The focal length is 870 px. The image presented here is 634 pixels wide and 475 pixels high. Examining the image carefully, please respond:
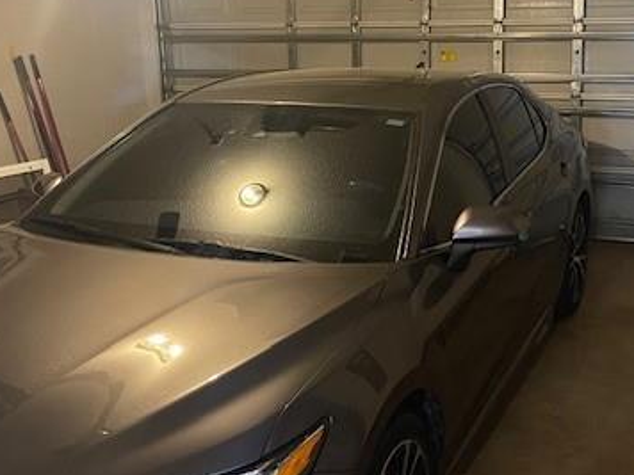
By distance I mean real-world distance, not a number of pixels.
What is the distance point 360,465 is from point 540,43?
195 inches

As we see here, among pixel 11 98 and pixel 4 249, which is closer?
pixel 4 249

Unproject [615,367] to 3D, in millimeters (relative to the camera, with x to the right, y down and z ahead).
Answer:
(1357, 592, 3899)

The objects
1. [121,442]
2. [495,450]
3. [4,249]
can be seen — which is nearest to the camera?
[121,442]

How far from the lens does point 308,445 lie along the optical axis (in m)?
1.82

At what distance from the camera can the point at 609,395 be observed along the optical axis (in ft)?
11.9

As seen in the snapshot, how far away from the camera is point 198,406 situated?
1801 mm

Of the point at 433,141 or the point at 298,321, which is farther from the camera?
the point at 433,141

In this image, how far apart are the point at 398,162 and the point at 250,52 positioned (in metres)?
5.04

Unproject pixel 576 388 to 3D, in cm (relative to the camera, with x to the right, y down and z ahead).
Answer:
(111, 65, 369)

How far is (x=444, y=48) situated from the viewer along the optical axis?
6623 mm

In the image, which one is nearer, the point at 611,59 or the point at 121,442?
the point at 121,442

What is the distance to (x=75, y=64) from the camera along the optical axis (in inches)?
293

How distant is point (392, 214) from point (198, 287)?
2.01 feet

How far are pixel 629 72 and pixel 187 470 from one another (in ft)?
17.1

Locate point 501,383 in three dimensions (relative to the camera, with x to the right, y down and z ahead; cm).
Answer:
(66, 52, 307)

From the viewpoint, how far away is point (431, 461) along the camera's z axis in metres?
2.40

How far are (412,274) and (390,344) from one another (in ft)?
0.95

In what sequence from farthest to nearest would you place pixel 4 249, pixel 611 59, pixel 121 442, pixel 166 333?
pixel 611 59, pixel 4 249, pixel 166 333, pixel 121 442

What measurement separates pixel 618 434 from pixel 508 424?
419mm

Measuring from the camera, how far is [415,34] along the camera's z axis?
21.9ft

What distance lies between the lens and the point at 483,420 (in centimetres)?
289

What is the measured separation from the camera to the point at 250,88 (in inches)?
125
